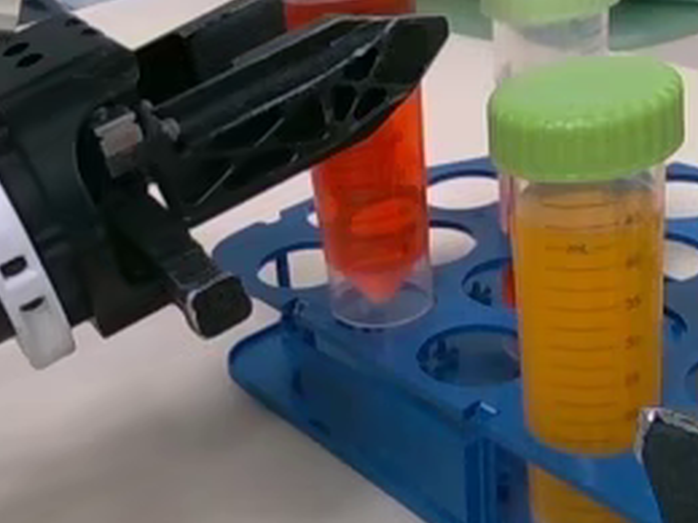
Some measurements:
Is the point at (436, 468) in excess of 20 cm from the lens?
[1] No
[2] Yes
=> 2
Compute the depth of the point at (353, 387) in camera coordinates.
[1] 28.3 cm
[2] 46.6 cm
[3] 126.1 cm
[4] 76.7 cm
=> 1
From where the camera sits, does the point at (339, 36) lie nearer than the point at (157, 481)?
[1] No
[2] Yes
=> 2
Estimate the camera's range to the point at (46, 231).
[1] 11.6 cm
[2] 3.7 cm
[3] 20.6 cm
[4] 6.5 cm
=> 3
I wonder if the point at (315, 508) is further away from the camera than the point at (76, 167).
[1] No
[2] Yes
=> 2
